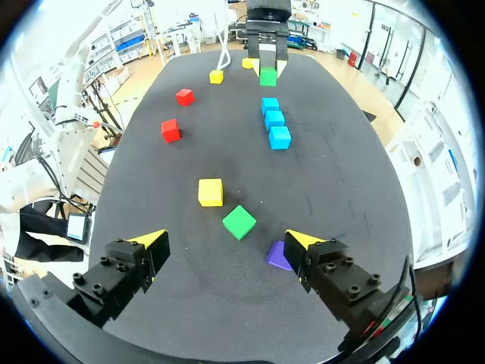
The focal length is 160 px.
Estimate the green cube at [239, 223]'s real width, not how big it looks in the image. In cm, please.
Roughly 3.1 centimeters.
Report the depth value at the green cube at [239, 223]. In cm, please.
Roughly 18.6 centimeters.
